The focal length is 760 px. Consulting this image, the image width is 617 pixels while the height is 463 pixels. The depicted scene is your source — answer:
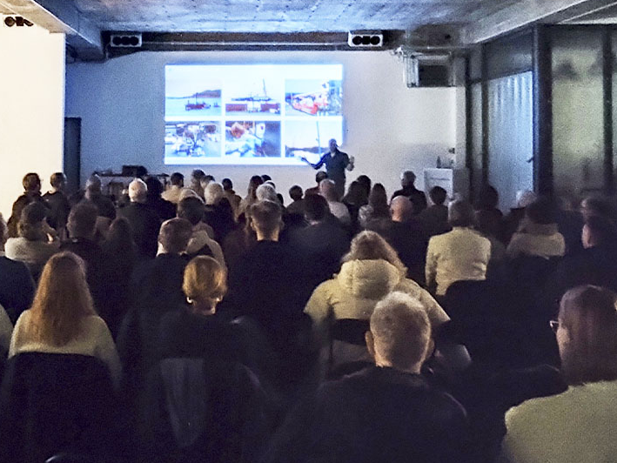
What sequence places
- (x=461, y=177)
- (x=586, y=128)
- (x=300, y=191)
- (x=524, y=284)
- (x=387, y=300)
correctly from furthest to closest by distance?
(x=461, y=177)
(x=586, y=128)
(x=300, y=191)
(x=524, y=284)
(x=387, y=300)

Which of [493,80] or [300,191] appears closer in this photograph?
[300,191]

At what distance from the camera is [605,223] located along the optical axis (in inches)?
169

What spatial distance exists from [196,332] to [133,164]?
10540 mm

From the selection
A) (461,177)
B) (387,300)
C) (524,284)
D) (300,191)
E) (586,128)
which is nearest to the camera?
(387,300)

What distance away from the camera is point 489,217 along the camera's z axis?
16.3 ft

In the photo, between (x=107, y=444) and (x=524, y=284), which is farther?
(x=524, y=284)

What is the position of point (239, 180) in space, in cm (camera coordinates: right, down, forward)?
(-111, -84, 1259)

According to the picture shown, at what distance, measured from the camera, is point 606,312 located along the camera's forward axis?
6.77 feet

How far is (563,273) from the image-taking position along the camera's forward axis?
3.90 meters

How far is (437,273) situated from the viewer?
14.9 feet

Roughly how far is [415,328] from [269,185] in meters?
4.93

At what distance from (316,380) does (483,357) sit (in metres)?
0.80

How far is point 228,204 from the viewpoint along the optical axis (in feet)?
21.5

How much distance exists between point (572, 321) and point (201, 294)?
1451 millimetres

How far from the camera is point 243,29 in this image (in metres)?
11.9

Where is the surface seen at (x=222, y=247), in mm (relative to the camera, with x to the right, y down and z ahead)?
(-589, 108, 5346)

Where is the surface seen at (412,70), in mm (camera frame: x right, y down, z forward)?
(1678, -2617, 12201)

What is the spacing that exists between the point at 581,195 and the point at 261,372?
8004mm

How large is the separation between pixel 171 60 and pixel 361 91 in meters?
3.15

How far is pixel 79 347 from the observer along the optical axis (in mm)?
2752

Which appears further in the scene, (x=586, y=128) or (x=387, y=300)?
(x=586, y=128)

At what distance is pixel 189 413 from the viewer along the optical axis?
2.47 meters
